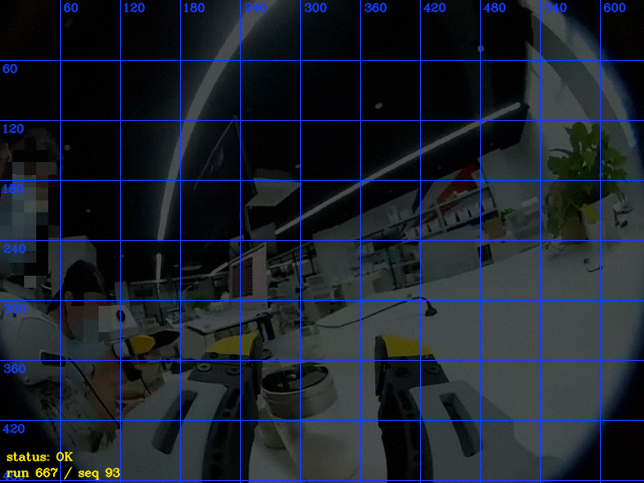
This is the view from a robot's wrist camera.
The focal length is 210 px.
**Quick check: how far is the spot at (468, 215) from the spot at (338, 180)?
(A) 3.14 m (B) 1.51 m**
A

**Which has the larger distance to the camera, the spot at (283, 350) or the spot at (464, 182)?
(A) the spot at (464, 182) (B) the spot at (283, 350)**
A

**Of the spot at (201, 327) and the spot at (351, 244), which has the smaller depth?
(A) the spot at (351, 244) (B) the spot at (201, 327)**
B

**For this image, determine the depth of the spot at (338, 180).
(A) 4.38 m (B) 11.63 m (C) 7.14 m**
A

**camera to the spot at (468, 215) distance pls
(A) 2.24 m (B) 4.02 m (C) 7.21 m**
B

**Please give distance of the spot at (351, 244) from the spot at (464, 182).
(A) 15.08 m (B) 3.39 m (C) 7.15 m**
B

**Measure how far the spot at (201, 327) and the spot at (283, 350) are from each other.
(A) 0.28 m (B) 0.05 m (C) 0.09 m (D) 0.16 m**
A

